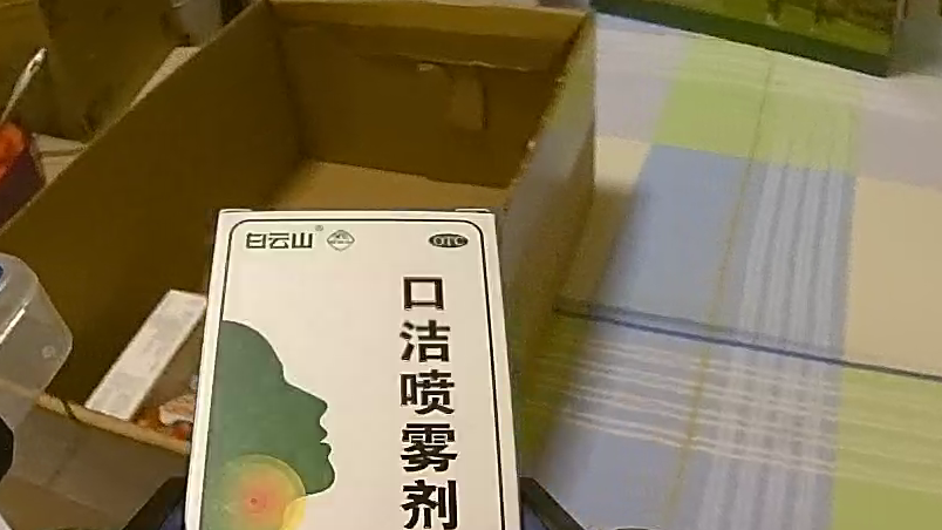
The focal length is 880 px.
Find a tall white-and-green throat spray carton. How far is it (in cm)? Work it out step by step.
Pixel: (354, 473)
Opposite edges: (188, 477), (514, 474)
Size in the image = √((514 - 188)² + (477 - 474)²) = 326 px
Actual size ≈ 4.7 cm
Distance from the camera = focal length · actual size / size in the image = 880 · 4.7 / 326 = 12.7 cm
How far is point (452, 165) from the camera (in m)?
0.562
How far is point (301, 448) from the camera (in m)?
0.127
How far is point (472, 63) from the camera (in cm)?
50.3
